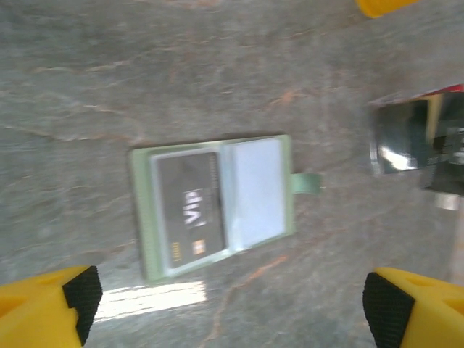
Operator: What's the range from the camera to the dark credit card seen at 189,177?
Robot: Approximately 22.8 cm
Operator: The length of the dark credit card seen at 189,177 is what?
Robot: Approximately 8.6 cm
